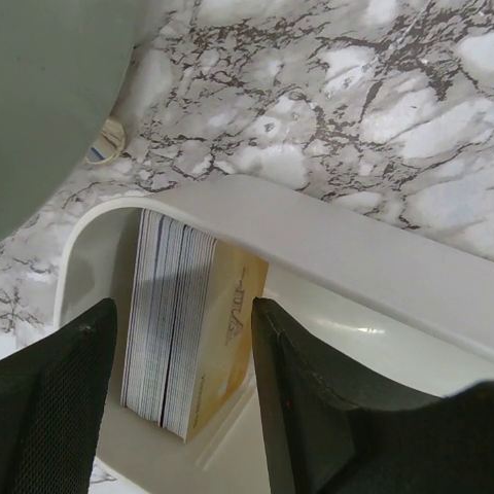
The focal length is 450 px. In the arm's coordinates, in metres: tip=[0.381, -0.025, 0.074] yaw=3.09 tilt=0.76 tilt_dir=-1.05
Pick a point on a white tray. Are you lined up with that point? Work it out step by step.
White tray: at (448, 321)
Where the gripper would land, going straight down: (188, 304)
Gap right in the picture ≈ 0.076 m
Gap up in the picture ≈ 0.013 m, after correcting for the viewing angle (in raw pixels, the point is below the landing spot)
Picture right, in the arm's axes = (cos(yaw), sin(yaw)) = (cos(3.09), sin(3.09)) = (-0.999, 0.052)
Picture up, in the arm's axes = (-sin(yaw), cos(yaw)) = (-0.052, -0.999)
Move = gap right * picture right + gap up * picture up = 0.076 * (-0.999, 0.052) + 0.013 * (-0.052, -0.999) = (-0.077, -0.009) m
New position = tip + move = (0.381, -0.025) + (-0.077, -0.009) = (0.304, -0.034) m
Distance to move = sqrt((-0.077)^2 + (-0.009)^2) = 0.078 m
Lined up (within 0.02 m)? 0.078 >= 0.02, so no
